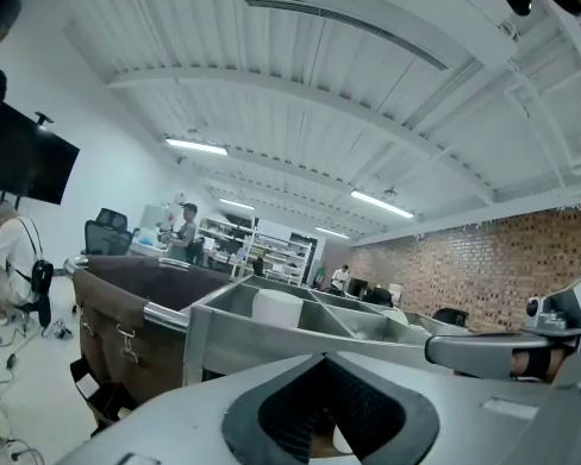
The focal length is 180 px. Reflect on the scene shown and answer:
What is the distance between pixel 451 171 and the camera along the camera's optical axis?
1.652 m

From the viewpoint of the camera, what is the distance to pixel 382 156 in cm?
214.1

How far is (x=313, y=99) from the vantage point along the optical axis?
156.0 cm

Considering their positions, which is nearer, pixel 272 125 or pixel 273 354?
pixel 273 354

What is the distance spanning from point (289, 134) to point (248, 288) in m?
2.538

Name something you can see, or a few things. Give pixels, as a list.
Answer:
- cup (281, 306)

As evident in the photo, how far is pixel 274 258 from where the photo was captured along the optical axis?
158.73 inches

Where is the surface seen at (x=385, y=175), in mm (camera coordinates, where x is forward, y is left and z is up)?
(2490, -1416, 911)

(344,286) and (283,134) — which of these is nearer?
(283,134)

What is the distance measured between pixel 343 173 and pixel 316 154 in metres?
0.580

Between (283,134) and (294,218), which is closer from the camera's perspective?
(283,134)

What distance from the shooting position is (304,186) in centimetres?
376.4

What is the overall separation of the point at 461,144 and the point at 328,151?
5.588ft

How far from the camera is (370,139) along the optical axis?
196.2cm

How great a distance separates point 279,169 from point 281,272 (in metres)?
2.181

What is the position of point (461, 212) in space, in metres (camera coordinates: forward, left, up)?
(2.205, -2.772, 0.427)

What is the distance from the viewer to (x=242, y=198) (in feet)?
14.773

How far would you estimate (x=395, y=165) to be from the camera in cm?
219.5
